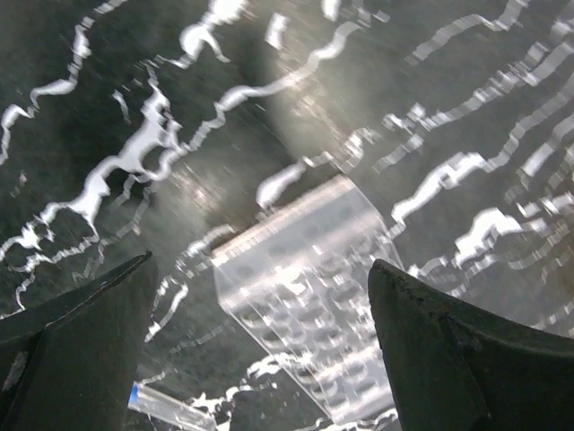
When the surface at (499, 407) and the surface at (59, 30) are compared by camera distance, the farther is the surface at (59, 30).
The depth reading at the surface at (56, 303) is 9.5 cm.
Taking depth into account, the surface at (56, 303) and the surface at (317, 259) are 13.4 cm apart.
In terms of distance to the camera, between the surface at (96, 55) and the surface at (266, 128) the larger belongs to the surface at (266, 128).
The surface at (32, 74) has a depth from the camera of 12.9 cm.
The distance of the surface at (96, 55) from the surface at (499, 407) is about 15.0 cm.
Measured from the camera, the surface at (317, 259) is 20.6 cm away.
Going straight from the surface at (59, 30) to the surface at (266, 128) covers 8.1 cm.
